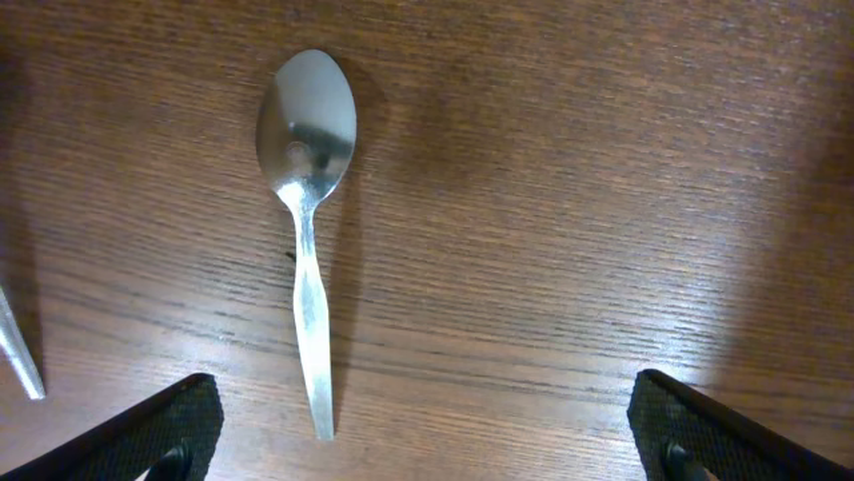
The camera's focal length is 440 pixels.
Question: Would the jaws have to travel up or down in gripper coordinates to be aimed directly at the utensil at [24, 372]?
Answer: Down.

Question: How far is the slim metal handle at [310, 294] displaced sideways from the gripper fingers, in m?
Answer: 0.037 metres left.

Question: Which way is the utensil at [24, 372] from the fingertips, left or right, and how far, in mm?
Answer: 154 millimetres left.

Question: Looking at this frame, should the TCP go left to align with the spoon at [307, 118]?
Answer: Yep.

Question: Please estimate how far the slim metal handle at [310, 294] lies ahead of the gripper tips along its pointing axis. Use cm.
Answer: Approx. 4.6 centimetres.

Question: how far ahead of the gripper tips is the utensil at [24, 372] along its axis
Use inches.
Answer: Approx. 2.1 inches.

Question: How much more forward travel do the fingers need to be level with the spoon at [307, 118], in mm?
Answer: Approx. 51 millimetres.

